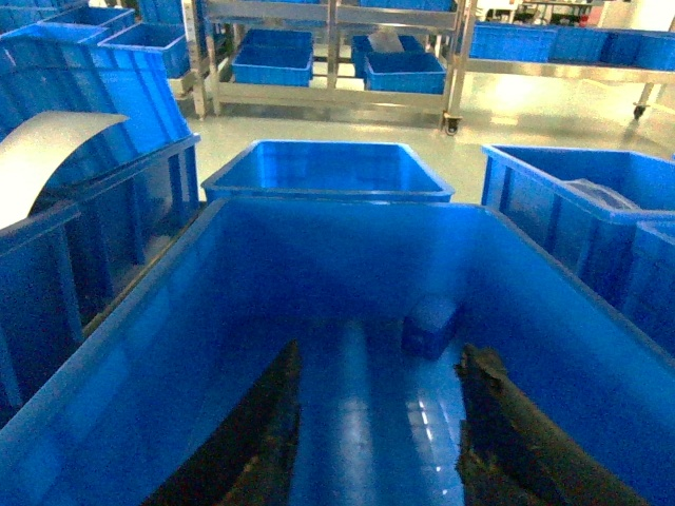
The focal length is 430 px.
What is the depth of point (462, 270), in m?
0.509
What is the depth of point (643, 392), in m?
0.235
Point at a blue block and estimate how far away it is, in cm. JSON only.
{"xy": [429, 322], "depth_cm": 46.5}
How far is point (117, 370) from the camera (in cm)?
22.9
